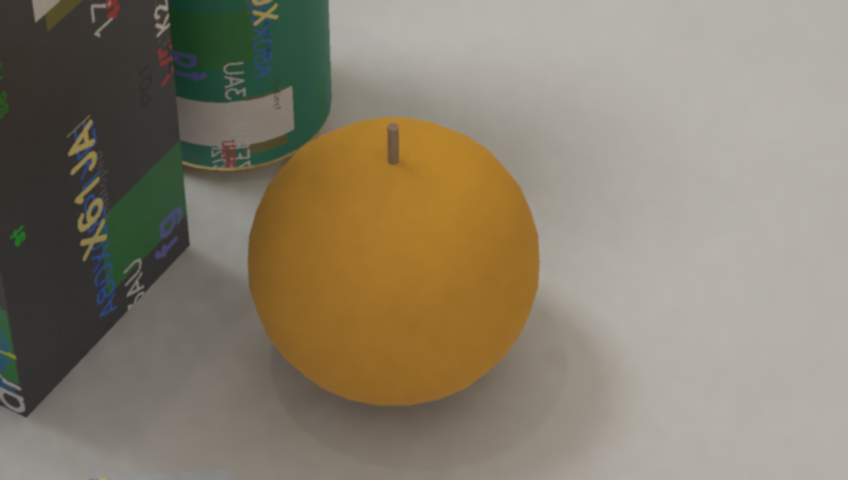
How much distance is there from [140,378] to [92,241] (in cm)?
3.6

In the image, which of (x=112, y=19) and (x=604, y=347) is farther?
(x=604, y=347)

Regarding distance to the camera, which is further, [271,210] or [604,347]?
[604,347]

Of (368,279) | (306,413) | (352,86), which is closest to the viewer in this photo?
(368,279)

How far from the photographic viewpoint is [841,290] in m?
0.561

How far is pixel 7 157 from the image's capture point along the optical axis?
481mm

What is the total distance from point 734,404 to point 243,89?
5.66 inches

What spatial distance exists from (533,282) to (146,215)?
0.319 ft

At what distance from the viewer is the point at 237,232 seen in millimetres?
575

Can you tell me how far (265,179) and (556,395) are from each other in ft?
0.340

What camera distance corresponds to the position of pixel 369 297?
49.2 cm

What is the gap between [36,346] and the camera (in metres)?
0.521

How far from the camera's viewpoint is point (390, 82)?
0.617 m

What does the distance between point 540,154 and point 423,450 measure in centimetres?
10.6

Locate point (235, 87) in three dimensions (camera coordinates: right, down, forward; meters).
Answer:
(-0.047, -0.038, 0.566)

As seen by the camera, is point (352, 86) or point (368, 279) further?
point (352, 86)

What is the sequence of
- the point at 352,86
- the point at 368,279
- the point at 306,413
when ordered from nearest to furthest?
1. the point at 368,279
2. the point at 306,413
3. the point at 352,86

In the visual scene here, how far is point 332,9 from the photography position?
2.097ft

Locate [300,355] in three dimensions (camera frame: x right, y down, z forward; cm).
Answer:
(-2.7, 2.6, 50.7)

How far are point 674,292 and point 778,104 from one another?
0.078m

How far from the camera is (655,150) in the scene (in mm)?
597

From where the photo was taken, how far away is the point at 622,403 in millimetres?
534

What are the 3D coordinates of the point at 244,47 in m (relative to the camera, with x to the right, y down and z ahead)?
(-0.044, -0.047, 0.558)
